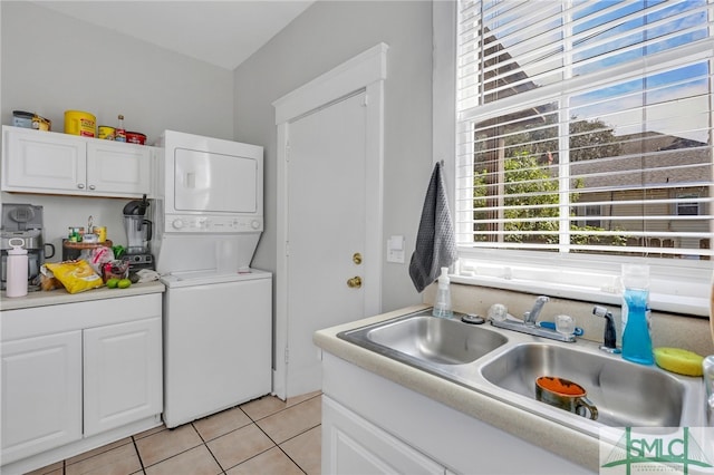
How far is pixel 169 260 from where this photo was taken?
2.38m

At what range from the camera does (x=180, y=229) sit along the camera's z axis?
88.4 inches

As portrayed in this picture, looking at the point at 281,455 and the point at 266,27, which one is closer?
the point at 281,455

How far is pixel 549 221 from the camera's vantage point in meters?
1.23

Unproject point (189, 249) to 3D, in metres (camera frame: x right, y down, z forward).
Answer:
(-1.23, 0.09, 2.42)

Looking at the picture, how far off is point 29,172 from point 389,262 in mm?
2237

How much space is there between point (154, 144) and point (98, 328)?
147 cm

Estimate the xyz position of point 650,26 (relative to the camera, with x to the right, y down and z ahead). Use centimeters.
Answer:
(89, -64, 100)

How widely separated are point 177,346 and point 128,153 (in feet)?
4.60

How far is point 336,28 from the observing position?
204 cm

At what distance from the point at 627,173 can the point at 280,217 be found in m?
2.03

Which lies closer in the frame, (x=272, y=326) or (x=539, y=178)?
(x=539, y=178)

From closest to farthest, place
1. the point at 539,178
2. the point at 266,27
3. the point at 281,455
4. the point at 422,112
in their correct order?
the point at 539,178 < the point at 422,112 < the point at 281,455 < the point at 266,27

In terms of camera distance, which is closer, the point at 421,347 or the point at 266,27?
the point at 421,347

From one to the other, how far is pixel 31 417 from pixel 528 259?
2.58 m

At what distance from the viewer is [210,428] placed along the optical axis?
2152mm

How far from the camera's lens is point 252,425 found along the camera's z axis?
2.19m

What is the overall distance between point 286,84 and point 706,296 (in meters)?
2.54

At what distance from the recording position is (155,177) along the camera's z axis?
7.92 feet

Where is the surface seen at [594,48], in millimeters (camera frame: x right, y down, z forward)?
(828, -660, 1152)

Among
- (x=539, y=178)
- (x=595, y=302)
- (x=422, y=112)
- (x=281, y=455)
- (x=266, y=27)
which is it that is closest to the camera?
(x=595, y=302)

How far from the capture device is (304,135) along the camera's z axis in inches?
89.9

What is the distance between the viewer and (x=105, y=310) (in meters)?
1.95
